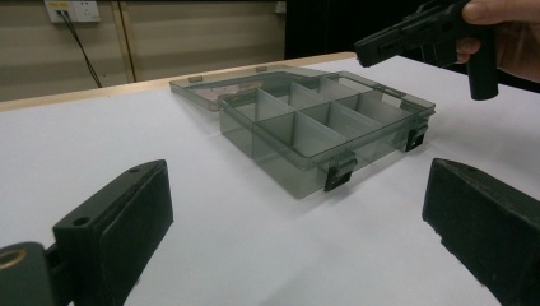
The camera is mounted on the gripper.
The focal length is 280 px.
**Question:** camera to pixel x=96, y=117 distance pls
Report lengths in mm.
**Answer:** 304 millimetres.

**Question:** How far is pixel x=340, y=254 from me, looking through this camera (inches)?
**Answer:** 7.0 inches.

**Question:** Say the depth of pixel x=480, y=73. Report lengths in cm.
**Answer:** 27.1 centimetres.

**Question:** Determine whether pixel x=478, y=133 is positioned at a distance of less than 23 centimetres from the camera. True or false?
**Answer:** False.

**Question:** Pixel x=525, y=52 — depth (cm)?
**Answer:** 26.2 centimetres.

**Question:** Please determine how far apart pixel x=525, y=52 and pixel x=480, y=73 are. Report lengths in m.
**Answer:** 0.040 metres.

